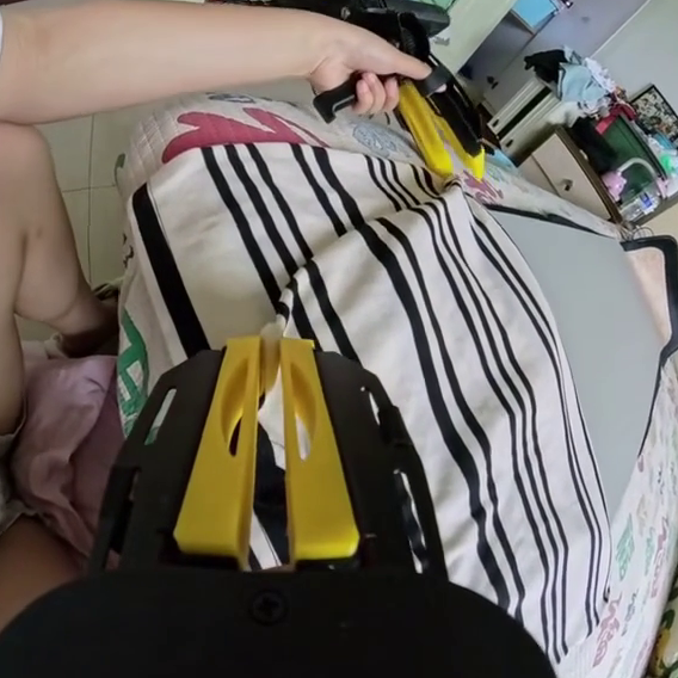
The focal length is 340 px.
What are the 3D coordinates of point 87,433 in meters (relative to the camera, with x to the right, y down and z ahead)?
(-0.326, 0.126, 0.350)

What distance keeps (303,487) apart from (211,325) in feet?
0.426

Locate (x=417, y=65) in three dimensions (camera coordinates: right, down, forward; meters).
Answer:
(0.086, -0.258, 0.260)

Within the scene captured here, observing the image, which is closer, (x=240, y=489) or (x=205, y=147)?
(x=240, y=489)

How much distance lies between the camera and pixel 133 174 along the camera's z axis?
226mm

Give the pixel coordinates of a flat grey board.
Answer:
(589, 328)

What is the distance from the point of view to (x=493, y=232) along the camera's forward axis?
0.333 m

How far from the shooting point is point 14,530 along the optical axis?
0.225 metres

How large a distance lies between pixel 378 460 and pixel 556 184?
6.332 ft

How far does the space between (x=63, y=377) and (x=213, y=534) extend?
461mm

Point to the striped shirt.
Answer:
[414,328]

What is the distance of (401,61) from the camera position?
0.251 meters

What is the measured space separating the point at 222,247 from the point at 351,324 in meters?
0.091

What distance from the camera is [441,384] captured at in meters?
0.219

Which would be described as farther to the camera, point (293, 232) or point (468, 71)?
point (468, 71)

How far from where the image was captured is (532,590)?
0.710ft

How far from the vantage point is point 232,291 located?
0.602 ft

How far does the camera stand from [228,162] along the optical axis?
0.703 feet

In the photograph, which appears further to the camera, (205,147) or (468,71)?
(468,71)
